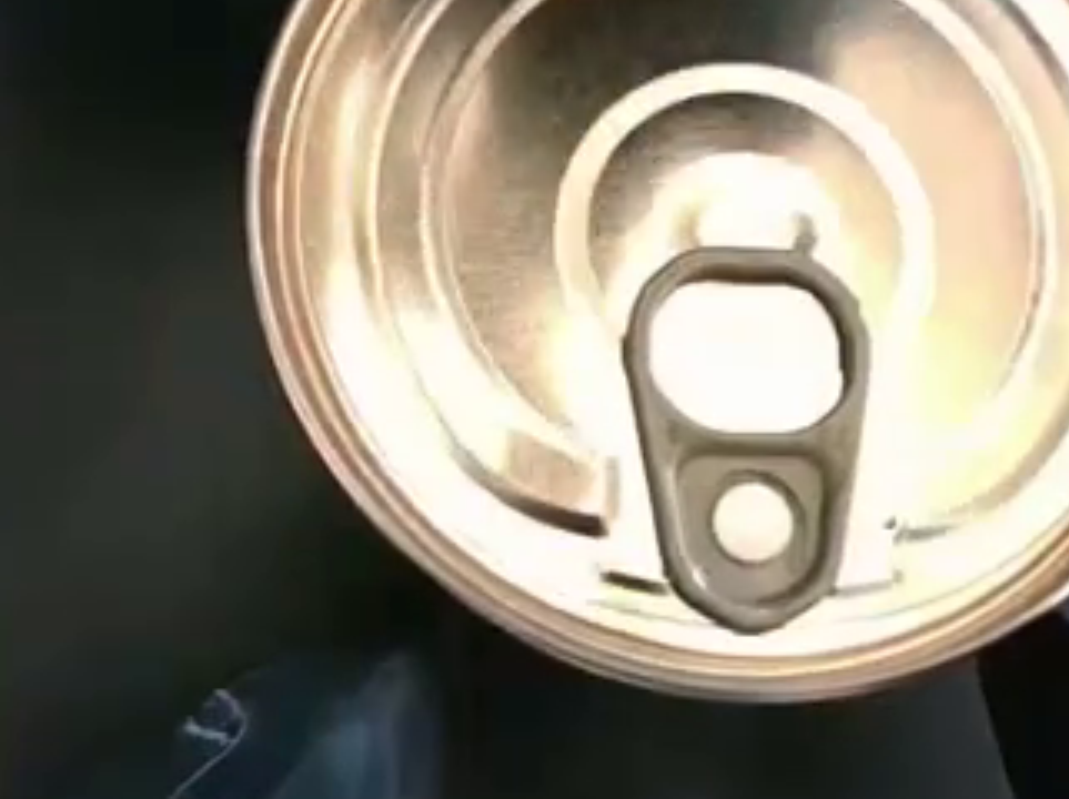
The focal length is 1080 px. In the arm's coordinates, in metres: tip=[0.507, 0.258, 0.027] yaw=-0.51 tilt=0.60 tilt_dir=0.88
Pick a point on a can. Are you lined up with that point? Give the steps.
Can: pixel (730, 181)
Going straight down, the gripper lands at: (756, 621)
Gap right in the image ≈ -0.005 m
Gap up in the image ≈ 0.038 m
Image right, in the arm's axes = (cos(yaw), sin(yaw)) = (cos(-0.51), sin(-0.51)) = (0.873, -0.488)
Image up, in the arm's axes = (-sin(yaw), cos(yaw)) = (0.488, 0.873)
Move = gap right × image right + gap up × image up = -0.005 × (0.873, -0.488) + 0.038 × (0.488, 0.873) = (0.014, 0.036) m
Goal = tip + move = (0.507, 0.258) + (0.014, 0.036) = (0.521, 0.294) m
Length of the move = √(0.014² + 0.036²) = 0.039 m
Lined up (within 0.02 m)? 0.039 ≥ 0.02, so no
